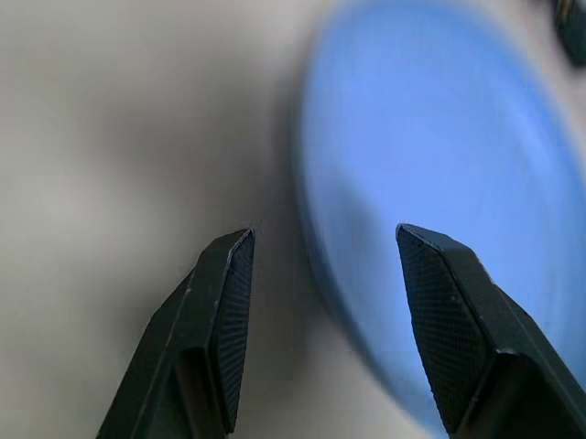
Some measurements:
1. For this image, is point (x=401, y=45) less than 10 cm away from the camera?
no
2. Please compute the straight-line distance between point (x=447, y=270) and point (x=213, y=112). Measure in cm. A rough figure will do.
9
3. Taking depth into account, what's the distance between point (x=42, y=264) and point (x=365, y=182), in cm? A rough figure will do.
10
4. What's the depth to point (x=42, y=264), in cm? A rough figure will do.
8
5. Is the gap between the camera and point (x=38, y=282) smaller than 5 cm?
no
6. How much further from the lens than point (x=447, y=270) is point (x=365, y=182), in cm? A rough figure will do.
6
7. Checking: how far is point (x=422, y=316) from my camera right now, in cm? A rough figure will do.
8
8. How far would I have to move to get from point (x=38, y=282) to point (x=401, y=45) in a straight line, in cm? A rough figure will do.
17
